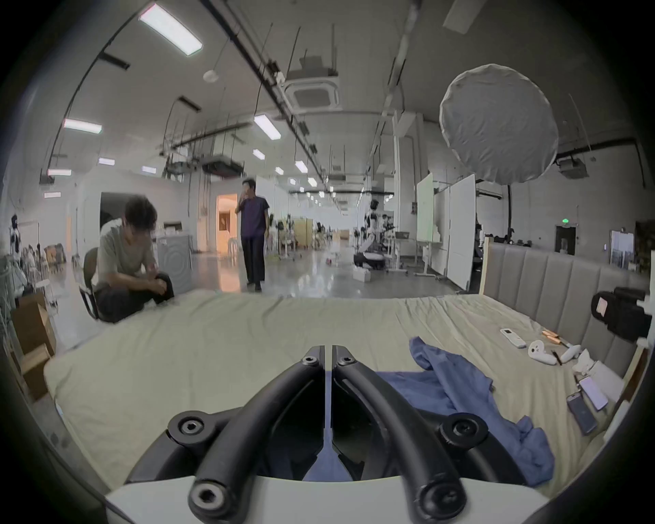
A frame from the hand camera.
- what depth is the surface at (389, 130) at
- About 541.7 cm from the camera.
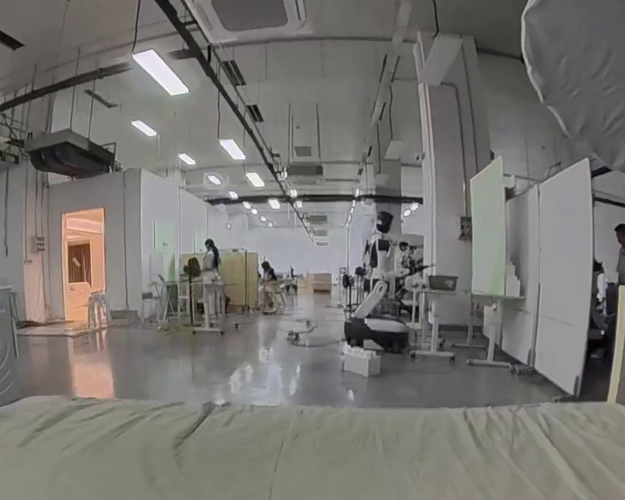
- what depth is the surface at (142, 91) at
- About 647.4 cm from the camera.
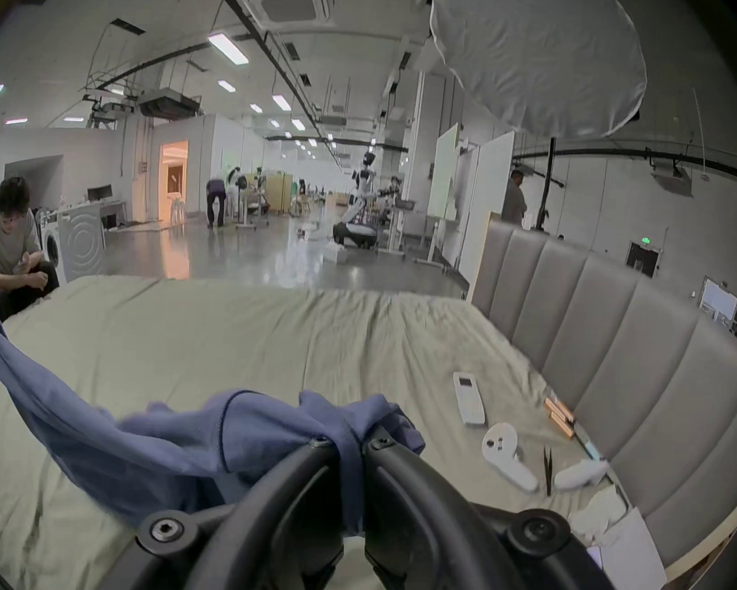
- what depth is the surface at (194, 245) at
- About 342.4 cm from the camera.
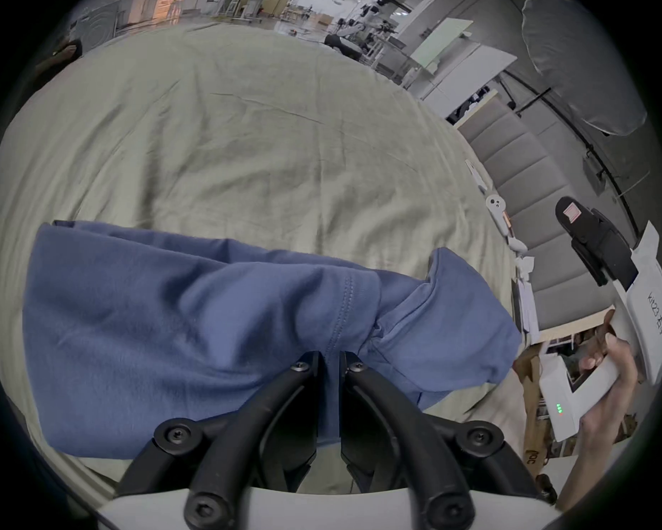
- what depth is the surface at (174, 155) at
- About 11.8 cm from the camera.
